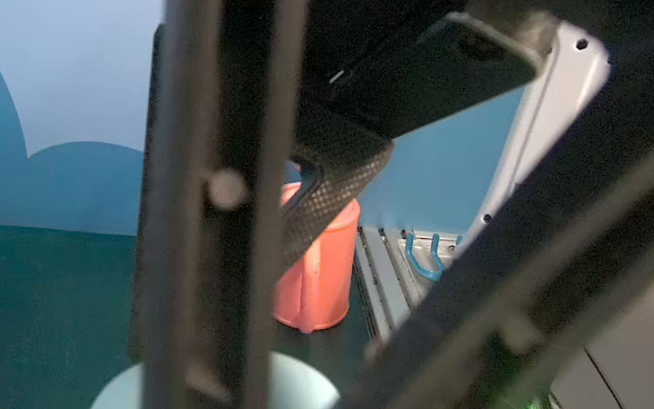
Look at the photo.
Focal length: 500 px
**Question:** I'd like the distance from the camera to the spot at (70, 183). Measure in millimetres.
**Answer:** 649 mm

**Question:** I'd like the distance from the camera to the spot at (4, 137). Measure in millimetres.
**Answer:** 601 mm

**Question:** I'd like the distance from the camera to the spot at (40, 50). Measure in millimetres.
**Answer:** 562 mm

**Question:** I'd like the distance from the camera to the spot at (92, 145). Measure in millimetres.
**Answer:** 630 mm

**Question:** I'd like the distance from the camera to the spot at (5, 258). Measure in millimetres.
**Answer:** 550 mm

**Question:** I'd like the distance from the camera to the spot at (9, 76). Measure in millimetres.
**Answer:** 569 mm

